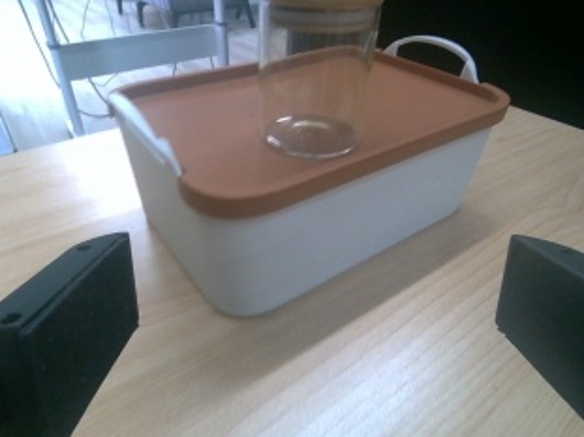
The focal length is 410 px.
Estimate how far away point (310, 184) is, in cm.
20.3
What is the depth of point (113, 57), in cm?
170.6
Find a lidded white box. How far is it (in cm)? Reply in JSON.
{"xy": [325, 226], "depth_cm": 23.9}
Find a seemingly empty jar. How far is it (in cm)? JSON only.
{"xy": [316, 79], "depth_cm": 21.1}
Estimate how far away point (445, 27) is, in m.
1.133
